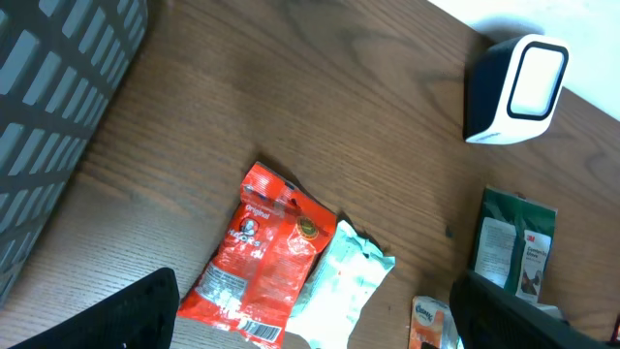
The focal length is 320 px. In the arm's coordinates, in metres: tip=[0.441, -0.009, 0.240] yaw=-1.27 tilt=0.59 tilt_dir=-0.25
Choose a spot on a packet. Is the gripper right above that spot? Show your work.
Packet: at (242, 297)
Where the gripper would land: (234, 218)
Offset right in the image ≈ 0.009 m
Offset up in the image ≈ -0.074 m
Image right, in the arm's axes = (cos(yaw), sin(yaw)) = (cos(-1.27), sin(-1.27)) = (0.296, -0.955)
Image up, in the arm's axes = (-sin(yaw), cos(yaw)) = (0.955, 0.296)
Move = offset right * image right + offset up * image up = 0.009 * (0.296, -0.955) + (-0.074) * (0.955, 0.296) = (-0.068, -0.030) m
New position = tip + move = (0.441, -0.009) + (-0.068, -0.030) = (0.373, -0.039) m
Length of the move = sqrt((-0.068)^2 + (-0.030)^2) = 0.074 m
Lined up (within 0.02 m)? 0.074 >= 0.02, so no
